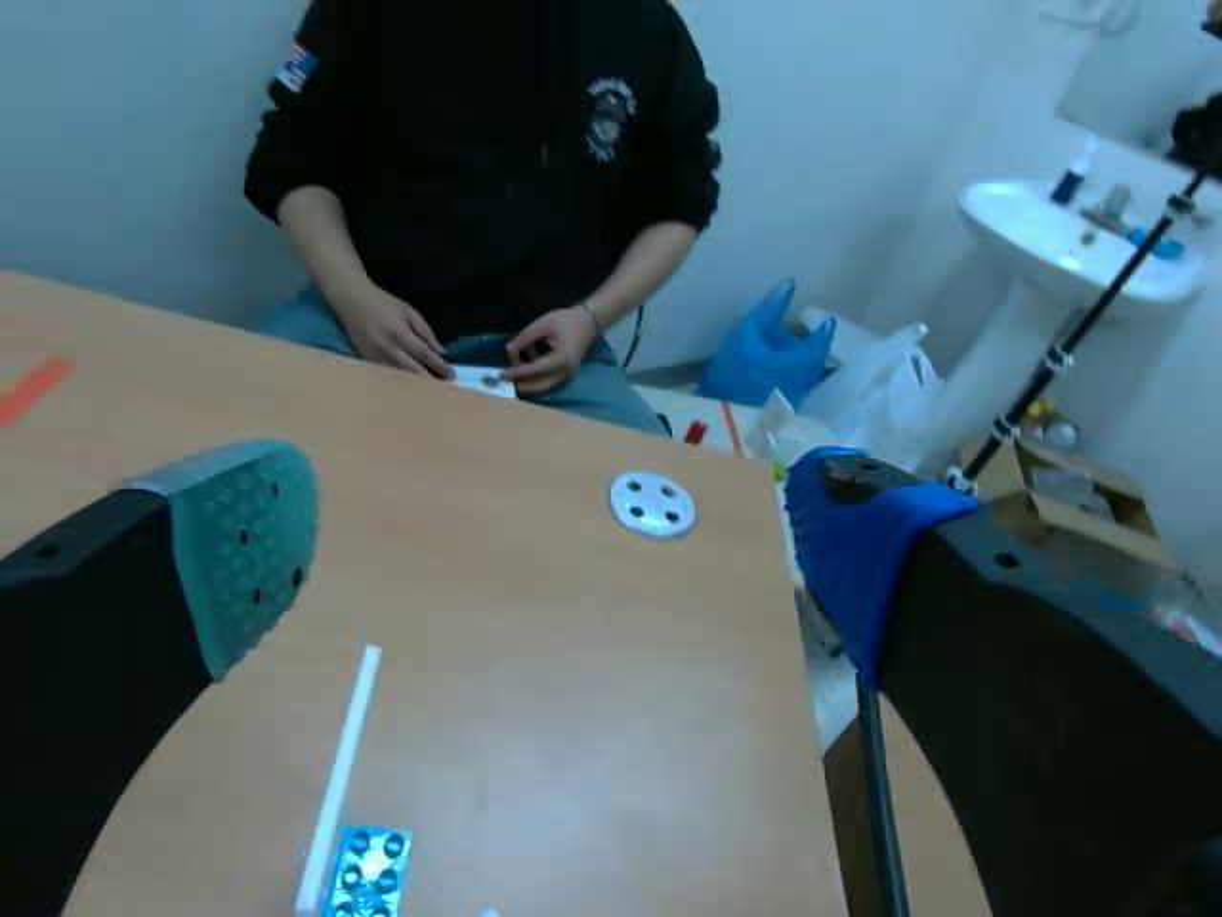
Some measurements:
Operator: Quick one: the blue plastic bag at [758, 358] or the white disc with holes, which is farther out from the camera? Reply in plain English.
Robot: Measured from the camera, the farther of the white disc with holes and the blue plastic bag at [758, 358] is the blue plastic bag.
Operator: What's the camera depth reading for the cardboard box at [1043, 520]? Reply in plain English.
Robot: The cardboard box at [1043, 520] sits 166.8 cm from the camera.
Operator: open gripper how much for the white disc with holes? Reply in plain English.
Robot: To grasp the white disc with holes, the gripper must open about 7.4 cm.
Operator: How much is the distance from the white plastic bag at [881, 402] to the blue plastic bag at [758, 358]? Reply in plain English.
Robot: Going straight from the white plastic bag at [881, 402] to the blue plastic bag at [758, 358] covers 29.9 cm.
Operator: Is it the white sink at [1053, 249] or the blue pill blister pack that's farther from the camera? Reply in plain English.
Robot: For the white sink at [1053, 249] versus the blue pill blister pack, the deeper object is the white sink.
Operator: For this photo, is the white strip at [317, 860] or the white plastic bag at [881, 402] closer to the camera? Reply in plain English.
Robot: For the white strip at [317, 860] versus the white plastic bag at [881, 402], closer to the camera is the white strip.
